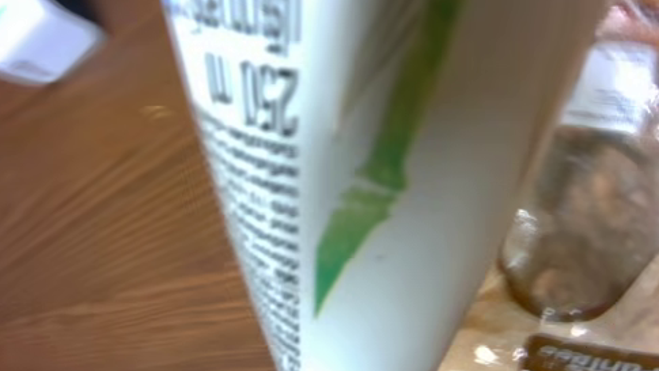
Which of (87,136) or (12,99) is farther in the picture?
(12,99)

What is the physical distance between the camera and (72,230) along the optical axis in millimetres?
436

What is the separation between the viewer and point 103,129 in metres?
0.413

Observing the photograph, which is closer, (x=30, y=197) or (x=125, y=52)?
(x=125, y=52)

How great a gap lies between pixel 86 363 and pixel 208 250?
0.649ft

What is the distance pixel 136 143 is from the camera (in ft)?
1.304

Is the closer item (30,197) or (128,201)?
(128,201)

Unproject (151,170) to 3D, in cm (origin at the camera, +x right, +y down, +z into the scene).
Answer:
(-15.4, -1.3, 39.1)

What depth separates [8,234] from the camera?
1.567 ft

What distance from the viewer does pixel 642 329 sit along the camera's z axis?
0.222 m

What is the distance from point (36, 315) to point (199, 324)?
21.4 cm

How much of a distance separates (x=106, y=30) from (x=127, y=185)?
140 millimetres

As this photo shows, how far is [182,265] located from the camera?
38.2 cm

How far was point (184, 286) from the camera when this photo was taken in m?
0.382

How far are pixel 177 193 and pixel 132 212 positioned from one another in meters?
0.055

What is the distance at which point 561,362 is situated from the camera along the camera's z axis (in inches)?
8.93

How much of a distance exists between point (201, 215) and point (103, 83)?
0.519 feet

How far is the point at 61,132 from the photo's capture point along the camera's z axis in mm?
436

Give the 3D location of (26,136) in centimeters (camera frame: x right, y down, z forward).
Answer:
(-30.6, -4.9, 45.8)

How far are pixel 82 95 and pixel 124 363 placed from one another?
254 millimetres

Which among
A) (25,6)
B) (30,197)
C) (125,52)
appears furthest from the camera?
(30,197)

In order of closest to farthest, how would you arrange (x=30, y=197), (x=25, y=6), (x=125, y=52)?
1. (x=25, y=6)
2. (x=125, y=52)
3. (x=30, y=197)

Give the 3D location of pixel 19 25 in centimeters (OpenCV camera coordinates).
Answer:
(-24.5, -12.7, 36.2)
